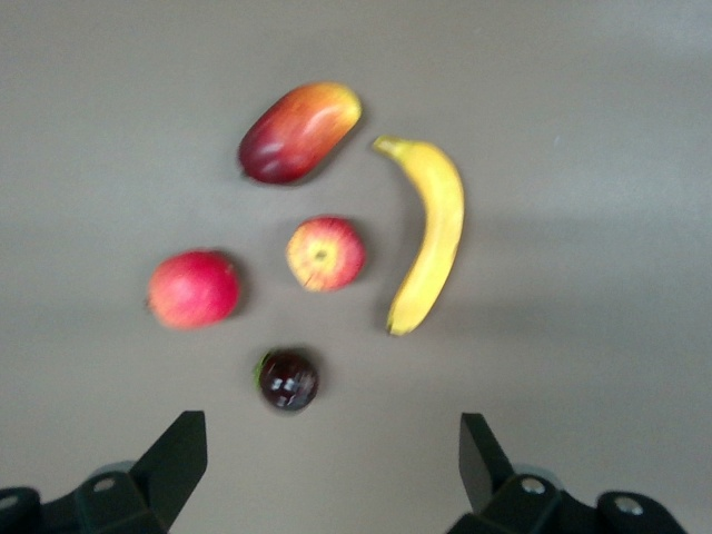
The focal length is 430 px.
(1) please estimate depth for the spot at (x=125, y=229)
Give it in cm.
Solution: about 44 cm
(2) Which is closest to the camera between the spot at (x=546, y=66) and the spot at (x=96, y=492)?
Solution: the spot at (x=96, y=492)
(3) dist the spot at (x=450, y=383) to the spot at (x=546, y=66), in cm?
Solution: about 33 cm
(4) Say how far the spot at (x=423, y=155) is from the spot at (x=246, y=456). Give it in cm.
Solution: about 37 cm
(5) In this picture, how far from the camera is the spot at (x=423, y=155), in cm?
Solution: about 39 cm
